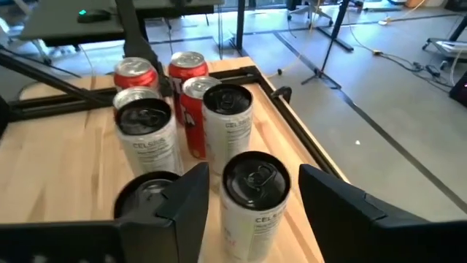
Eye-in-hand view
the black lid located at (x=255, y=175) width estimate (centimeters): 5.2
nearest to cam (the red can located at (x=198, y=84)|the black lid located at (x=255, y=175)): black lid
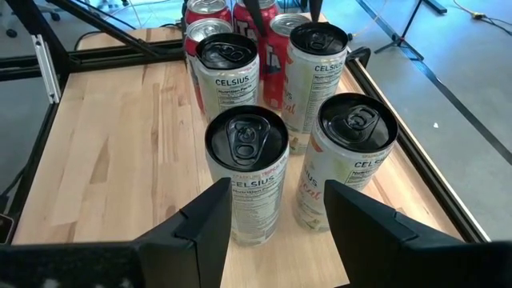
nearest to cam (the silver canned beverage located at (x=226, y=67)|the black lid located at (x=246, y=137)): black lid
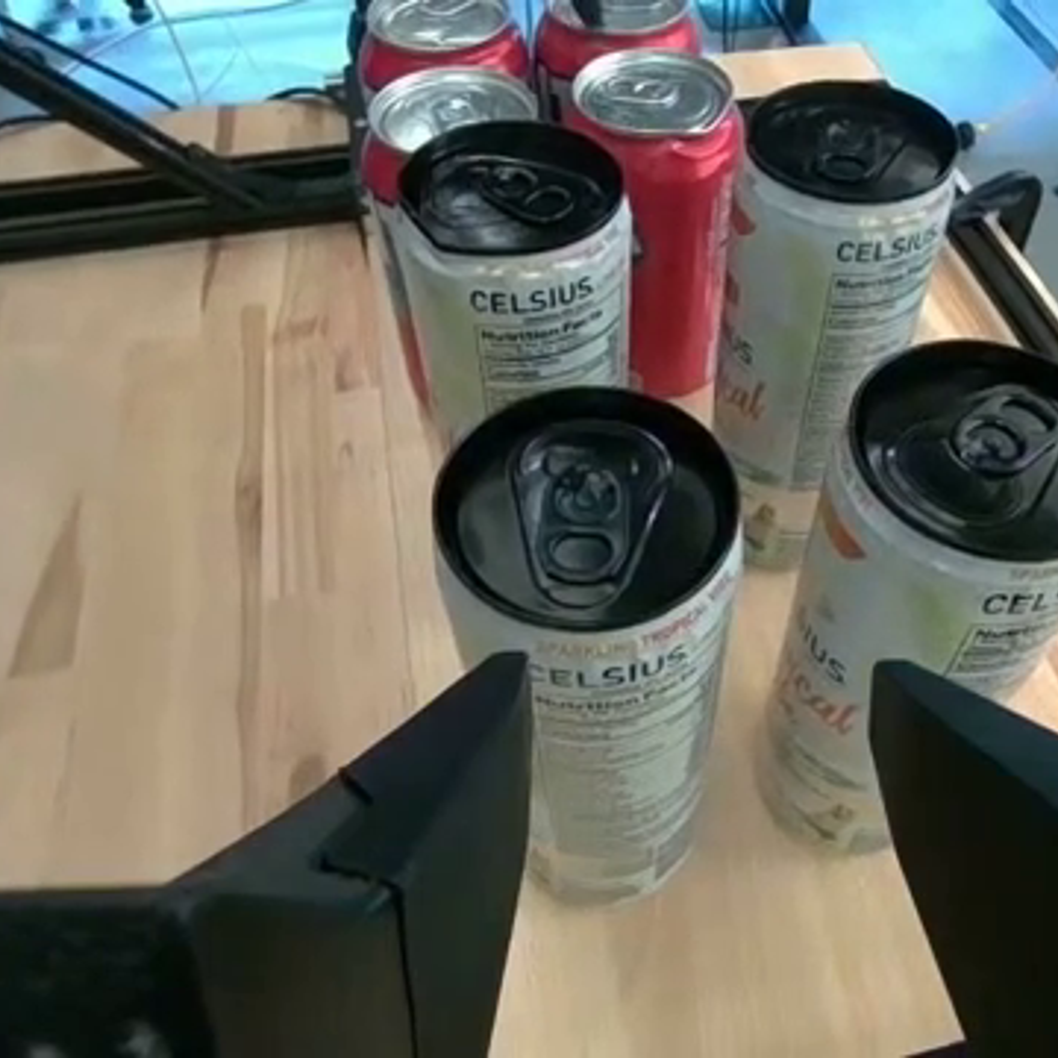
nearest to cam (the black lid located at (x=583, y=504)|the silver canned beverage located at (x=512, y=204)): black lid
